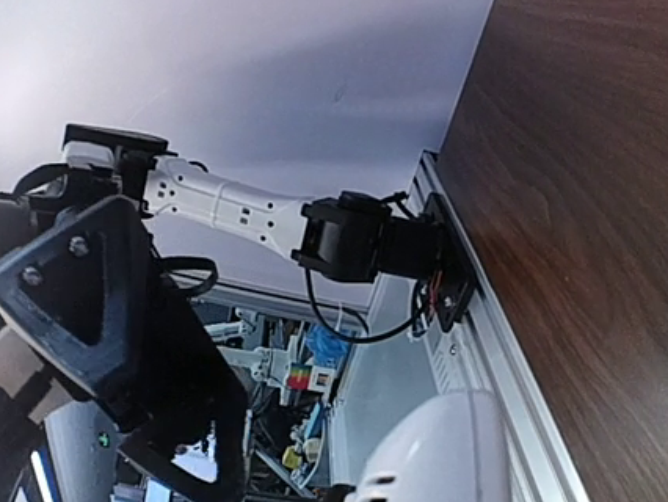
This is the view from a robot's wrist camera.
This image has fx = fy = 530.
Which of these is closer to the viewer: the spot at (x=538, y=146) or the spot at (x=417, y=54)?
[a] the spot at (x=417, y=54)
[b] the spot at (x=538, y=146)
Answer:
b
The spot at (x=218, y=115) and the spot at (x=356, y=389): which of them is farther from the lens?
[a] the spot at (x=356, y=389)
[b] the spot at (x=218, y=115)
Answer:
a
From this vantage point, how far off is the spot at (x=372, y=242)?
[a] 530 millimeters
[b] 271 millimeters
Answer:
a
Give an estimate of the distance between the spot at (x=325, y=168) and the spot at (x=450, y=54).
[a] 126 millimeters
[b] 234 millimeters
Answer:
b
